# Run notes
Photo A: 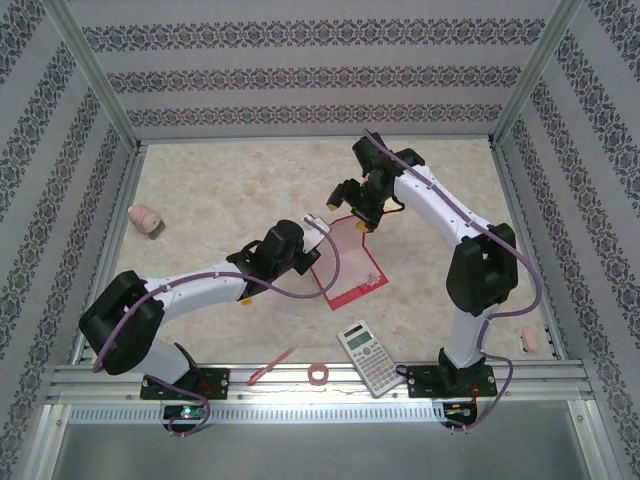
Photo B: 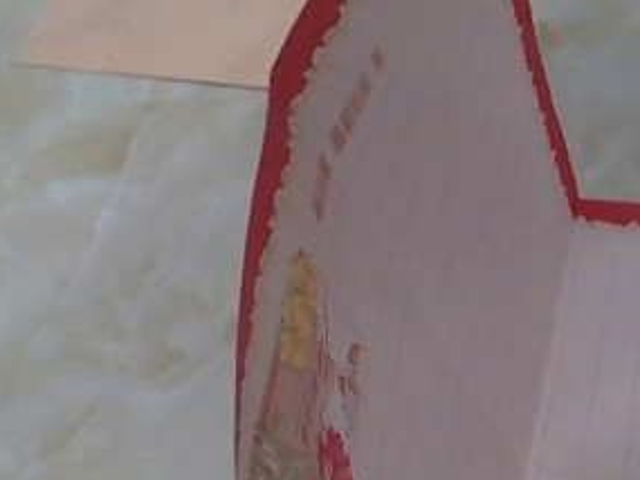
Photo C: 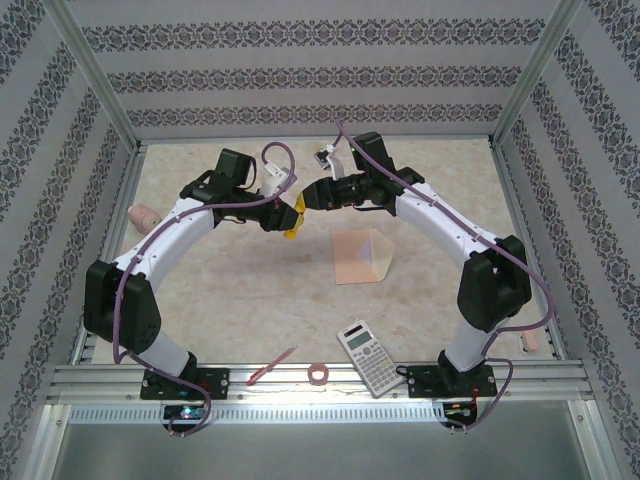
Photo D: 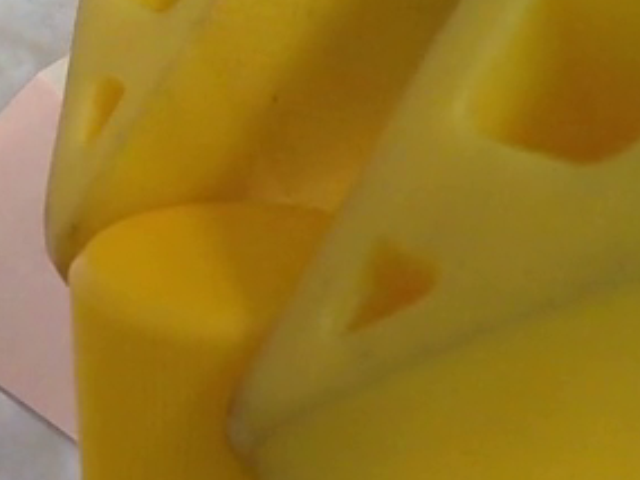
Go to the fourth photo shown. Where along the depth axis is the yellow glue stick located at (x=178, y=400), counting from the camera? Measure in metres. 0.056
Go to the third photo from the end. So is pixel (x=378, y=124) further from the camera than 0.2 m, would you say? no
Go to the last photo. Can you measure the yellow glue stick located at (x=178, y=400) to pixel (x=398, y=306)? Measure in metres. 0.016
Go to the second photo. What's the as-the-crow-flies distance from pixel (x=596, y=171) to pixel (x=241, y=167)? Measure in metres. 0.105
